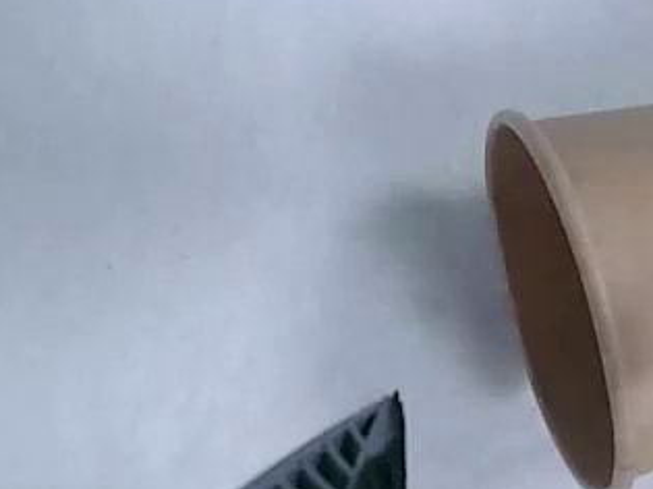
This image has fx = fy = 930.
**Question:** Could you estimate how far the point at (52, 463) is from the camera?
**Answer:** Approx. 0.232 meters.

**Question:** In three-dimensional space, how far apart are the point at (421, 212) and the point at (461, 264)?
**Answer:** Approx. 0.016 meters.

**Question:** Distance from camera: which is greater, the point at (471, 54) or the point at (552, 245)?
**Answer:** The point at (471, 54).

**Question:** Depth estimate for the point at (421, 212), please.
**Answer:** Approx. 0.223 meters.

